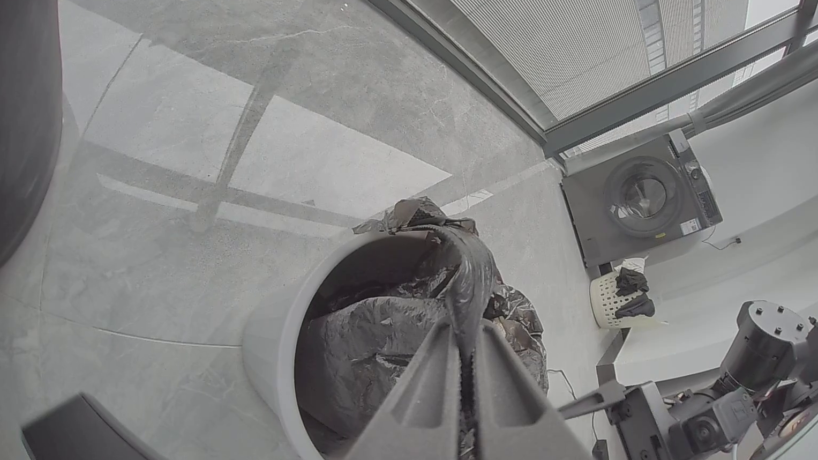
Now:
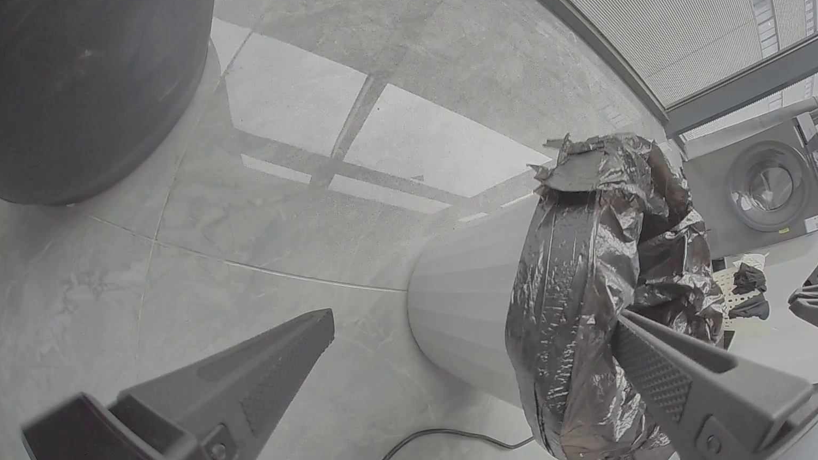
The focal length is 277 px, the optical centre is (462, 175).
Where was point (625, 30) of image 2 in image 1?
[499, 60]
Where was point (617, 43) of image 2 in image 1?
[492, 72]
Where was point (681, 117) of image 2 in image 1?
[561, 136]
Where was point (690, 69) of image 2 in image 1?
[565, 94]
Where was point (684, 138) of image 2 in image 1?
[565, 155]
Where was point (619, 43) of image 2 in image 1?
[494, 72]
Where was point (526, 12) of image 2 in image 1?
[391, 49]
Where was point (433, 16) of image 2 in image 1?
[278, 66]
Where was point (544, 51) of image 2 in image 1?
[405, 88]
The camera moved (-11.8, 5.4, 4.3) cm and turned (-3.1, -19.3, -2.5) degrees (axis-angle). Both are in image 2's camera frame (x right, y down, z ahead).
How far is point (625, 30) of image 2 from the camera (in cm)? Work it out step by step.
Match in image 1: (499, 60)
Lens distortion: too large to triangulate
Depth ~ 97.2 cm
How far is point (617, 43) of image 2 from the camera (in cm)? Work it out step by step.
Match in image 1: (492, 72)
Lens distortion: too large to triangulate
Depth ~ 104.3 cm
